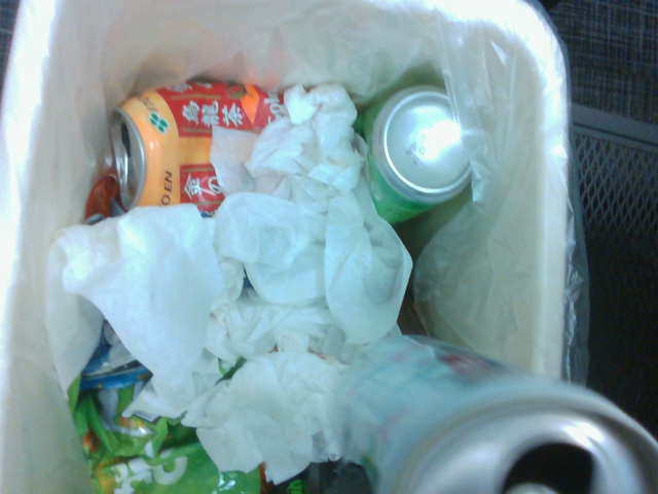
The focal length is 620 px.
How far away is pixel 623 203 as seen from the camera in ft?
2.166

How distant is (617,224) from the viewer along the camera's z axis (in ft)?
2.158
